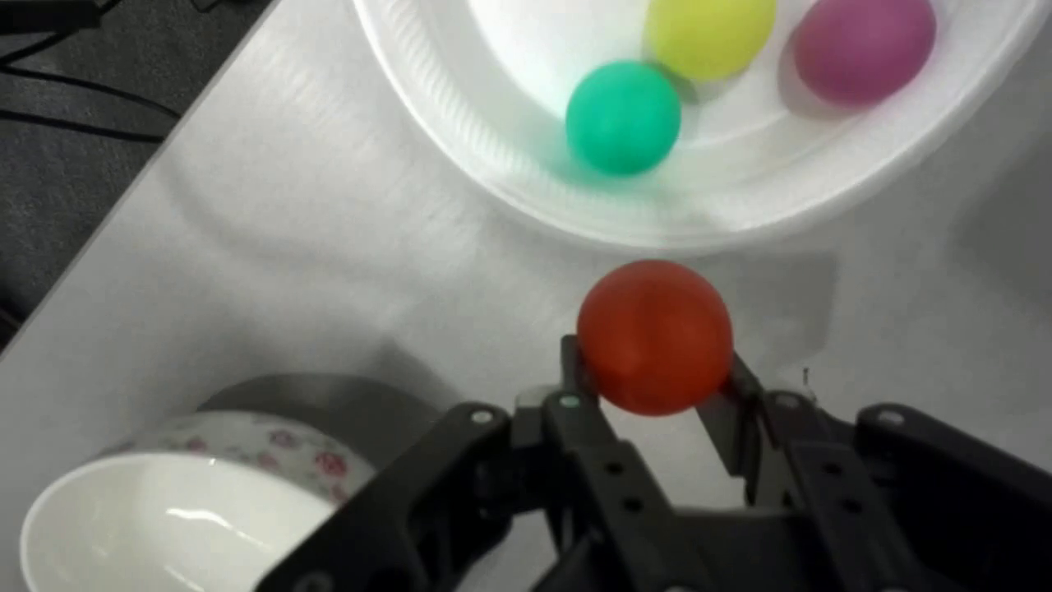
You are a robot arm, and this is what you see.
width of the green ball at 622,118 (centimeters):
3.9
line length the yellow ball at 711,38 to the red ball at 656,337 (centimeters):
10.4
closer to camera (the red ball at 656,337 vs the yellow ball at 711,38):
red ball
